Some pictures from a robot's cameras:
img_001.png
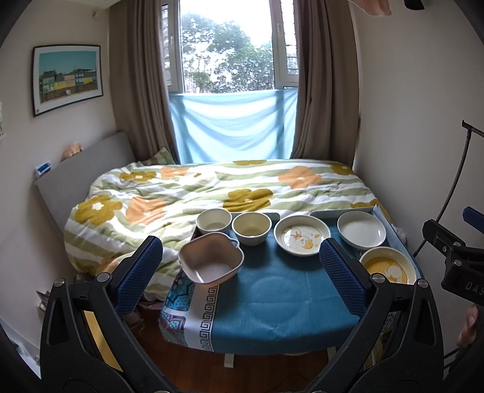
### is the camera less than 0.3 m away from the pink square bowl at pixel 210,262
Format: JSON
{"result": false}

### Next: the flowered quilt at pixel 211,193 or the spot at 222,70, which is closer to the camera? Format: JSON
{"result": "flowered quilt at pixel 211,193"}

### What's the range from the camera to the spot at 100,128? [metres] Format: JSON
{"result_m": 1.224}

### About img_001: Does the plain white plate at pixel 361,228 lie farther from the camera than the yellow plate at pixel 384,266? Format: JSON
{"result": true}

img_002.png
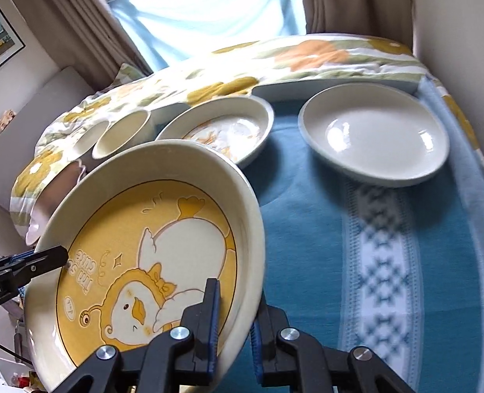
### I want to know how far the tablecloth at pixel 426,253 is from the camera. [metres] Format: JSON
{"result_m": 0.159}

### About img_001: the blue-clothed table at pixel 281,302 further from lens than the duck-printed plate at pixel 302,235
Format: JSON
{"result": false}

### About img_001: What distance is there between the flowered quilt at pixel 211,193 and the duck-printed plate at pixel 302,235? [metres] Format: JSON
{"result_m": 0.687}

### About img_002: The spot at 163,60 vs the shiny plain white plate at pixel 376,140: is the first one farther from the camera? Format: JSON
{"result": true}

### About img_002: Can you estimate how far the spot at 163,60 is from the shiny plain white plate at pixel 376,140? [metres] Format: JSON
{"result_m": 1.651}

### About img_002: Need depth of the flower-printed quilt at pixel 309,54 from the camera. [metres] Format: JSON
{"result_m": 0.796}

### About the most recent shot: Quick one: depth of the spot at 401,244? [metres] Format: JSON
{"result_m": 0.173}

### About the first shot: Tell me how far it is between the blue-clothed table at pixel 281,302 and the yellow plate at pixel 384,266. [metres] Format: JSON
{"result_m": 0.310}

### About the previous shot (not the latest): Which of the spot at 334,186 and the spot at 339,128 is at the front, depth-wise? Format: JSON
{"result": "spot at 334,186"}

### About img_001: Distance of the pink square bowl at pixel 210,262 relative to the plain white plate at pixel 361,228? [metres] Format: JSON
{"result_m": 0.494}

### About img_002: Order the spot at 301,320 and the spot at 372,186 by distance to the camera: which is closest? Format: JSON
{"result": "spot at 301,320"}

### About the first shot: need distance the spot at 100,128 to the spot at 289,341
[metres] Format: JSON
{"result_m": 1.819}

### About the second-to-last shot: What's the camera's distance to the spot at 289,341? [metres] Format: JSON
{"result_m": 0.270}

